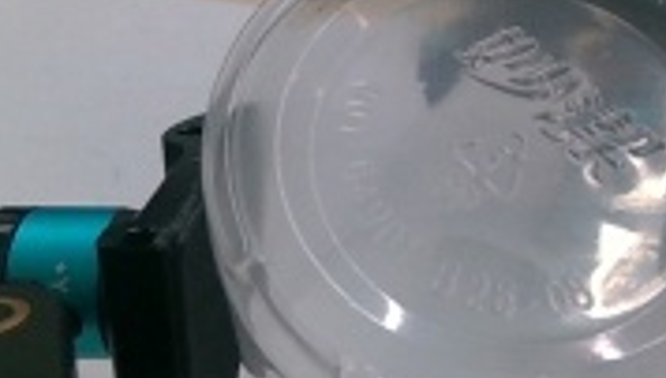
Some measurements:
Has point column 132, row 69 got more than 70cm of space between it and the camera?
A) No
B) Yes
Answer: A)
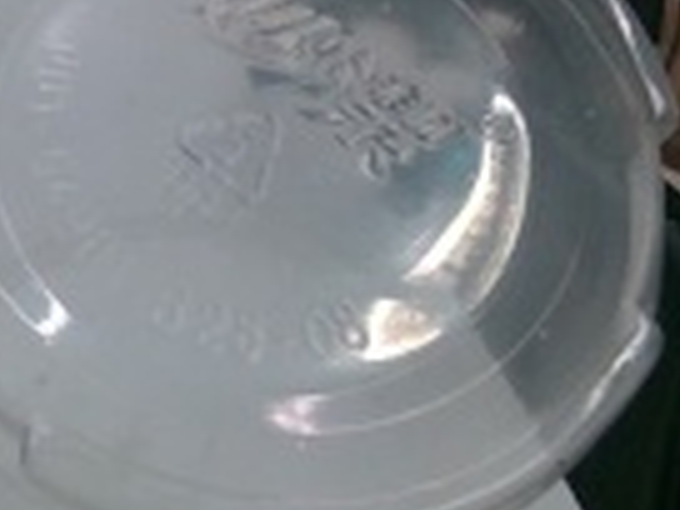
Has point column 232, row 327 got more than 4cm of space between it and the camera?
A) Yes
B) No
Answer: A)
